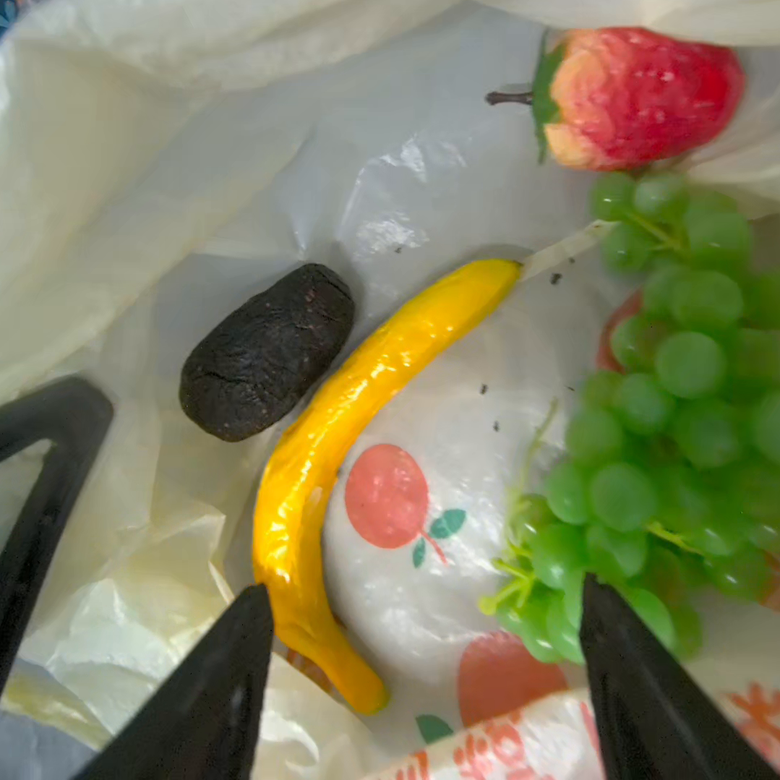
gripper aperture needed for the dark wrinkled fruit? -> 1.8 inches
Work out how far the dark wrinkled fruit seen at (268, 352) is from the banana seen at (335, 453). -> 2.1 inches
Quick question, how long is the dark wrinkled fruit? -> 3.5 inches
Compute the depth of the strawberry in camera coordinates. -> 6.5 inches
